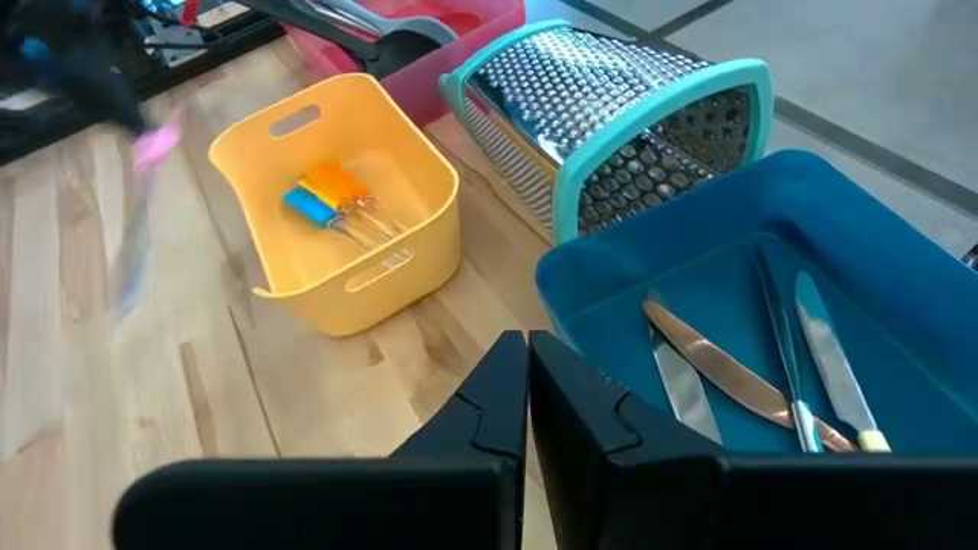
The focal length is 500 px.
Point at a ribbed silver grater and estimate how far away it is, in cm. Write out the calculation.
Location: (555, 93)
Edges: (495, 161), (706, 61)
Size in pixels = sqrt((706 - 495)^2 + (161 - 61)^2) = 233 px
Physical size: about 14.5 cm
Depth = focal length * physical size / size in pixels = 500 * 14.5 / 233 = 31.1 cm
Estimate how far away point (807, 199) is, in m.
0.309
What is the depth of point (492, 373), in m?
0.083
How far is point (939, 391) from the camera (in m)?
0.263
